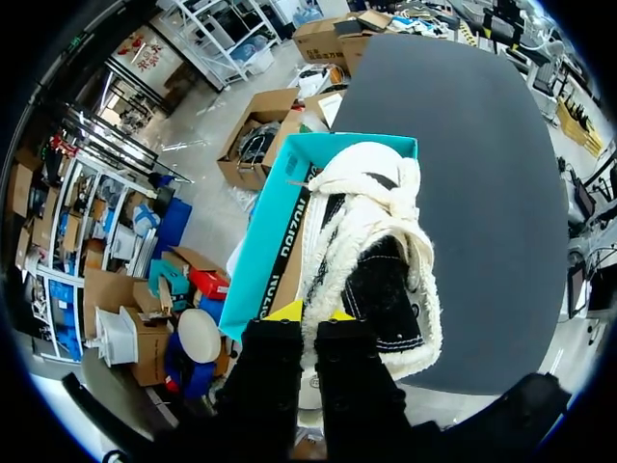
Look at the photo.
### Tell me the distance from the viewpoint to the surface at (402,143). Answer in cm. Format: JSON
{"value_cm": 25.4}

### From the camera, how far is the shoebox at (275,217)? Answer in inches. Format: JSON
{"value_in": 13.4}

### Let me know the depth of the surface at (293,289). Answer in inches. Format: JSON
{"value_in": 15.1}

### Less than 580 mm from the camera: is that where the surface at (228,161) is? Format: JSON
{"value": false}

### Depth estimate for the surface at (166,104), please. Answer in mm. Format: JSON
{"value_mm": 2953}

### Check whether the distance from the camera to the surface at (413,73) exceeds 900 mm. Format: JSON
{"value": false}

